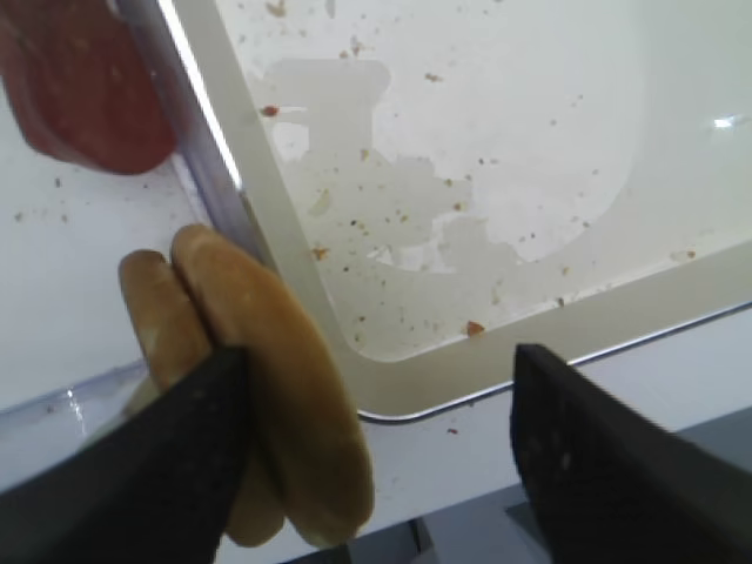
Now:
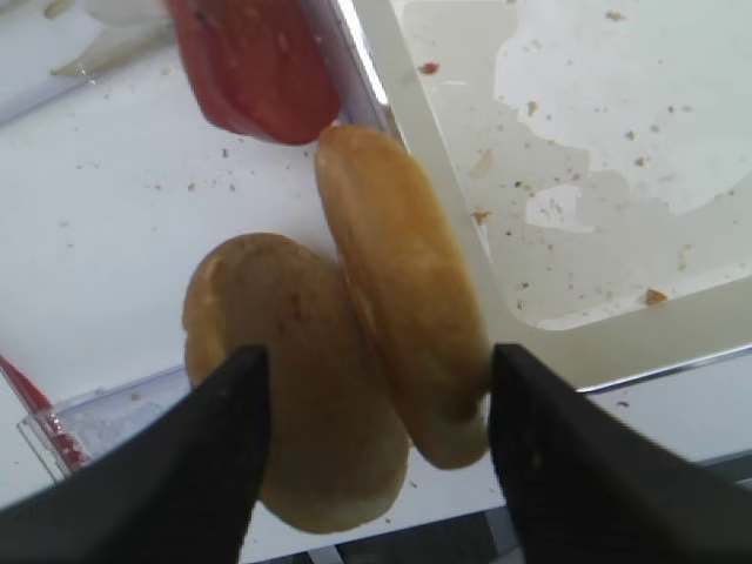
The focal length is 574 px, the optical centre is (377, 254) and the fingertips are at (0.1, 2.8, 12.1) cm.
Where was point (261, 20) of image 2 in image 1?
[91, 52]
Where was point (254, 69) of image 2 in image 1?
[81, 99]
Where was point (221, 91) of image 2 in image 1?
[41, 116]
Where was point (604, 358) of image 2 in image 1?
[428, 387]
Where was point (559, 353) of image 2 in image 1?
[390, 382]
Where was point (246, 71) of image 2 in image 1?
[69, 98]
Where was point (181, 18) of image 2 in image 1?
[2, 45]
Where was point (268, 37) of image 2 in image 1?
[98, 68]
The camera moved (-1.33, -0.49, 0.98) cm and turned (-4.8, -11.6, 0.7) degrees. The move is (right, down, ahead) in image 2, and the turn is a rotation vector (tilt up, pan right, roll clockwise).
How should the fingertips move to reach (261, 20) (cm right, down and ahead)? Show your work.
In image 1: (91, 52)
Lens distortion: small
With the camera's turn undone = (91, 52) rotated by (4.8, 11.6, -0.7) degrees = (215, 17)
Parallax in x = 215 - 261 = -46 px
Pixels from centre = 215 - 377 = -162 px
Depth = (focal length × move right - pixels from centre × move ahead) / parallax = (574 × (-1.33) - (-162) × 0.98) / (-46) = (-763.42 - (-158.76)) / (-46) = -604.66 / (-46) = 13.1 cm
Right of the camera = (x - centre x) × depth / focal length = (261 - 377) × 13.1 / 574 = -2.6 cm
Down from the camera = (y - centre y) × depth / focal length = (20 - 254) × 13.1 / 574 = -5.3 cm
From the fingertips = (right, down, depth) - fingertips = (-2.6, -5.3, 13.1) - (0.1, 2.8, 12.1) = (-2.7, -8.1, 1.0) cm
Would the fingertips close on that exact spot? no
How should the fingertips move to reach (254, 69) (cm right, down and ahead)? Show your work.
In image 1: (81, 99)
Lens distortion: small
With the camera's turn undone = (81, 99) rotated by (4.8, 11.6, -0.7) degrees = (209, 63)
Parallax in x = 209 - 254 = -45 px
Pixels from centre = 209 - 377 = -168 px
Depth = (focal length × move right - pixels from centre × move ahead) / parallax = (574 × (-1.33) - (-168) × 0.98) / (-45) = (-763.42 - (-164.64)) / (-45) = -598.78 / (-45) = 13.3 cm
Right of the camera = (x - centre x) × depth / focal length = (254 - 377) × 13.3 / 574 = -2.9 cm
Down from the camera = (y - centre y) × depth / focal length = (69 - 254) × 13.3 / 574 = -4.3 cm
From the fingertips = (right, down, depth) - fingertips = (-2.9, -4.3, 13.3) - (0.1, 2.8, 12.1) = (-3.0, -7.1, 1.2) cm
Would the fingertips close on that exact spot? no
